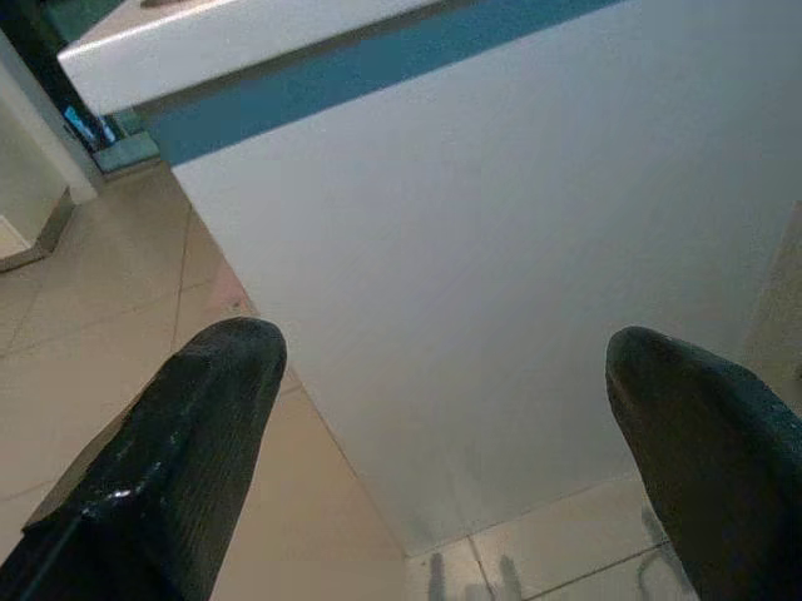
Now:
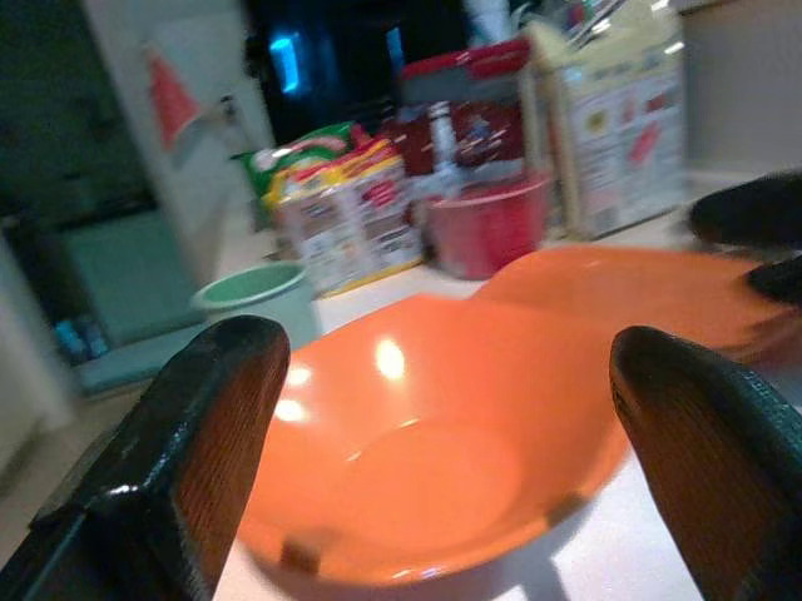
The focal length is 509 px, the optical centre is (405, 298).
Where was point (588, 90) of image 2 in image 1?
out of view
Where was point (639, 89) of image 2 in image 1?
out of view
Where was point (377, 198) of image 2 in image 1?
out of view
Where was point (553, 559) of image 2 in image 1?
out of view
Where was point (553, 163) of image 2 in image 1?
out of view
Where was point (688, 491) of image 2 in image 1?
on the gripper
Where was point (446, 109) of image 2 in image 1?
out of view
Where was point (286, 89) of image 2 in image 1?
out of view
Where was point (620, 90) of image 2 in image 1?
out of view
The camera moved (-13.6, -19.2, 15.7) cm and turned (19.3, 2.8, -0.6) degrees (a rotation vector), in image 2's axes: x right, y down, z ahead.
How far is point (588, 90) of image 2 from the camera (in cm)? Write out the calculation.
Same point in image 1: out of view, so can't triangulate
Depth ≈ 47.3 cm
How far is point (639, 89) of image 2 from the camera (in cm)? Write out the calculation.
Same point in image 1: out of view, so can't triangulate
Depth ≈ 48.8 cm
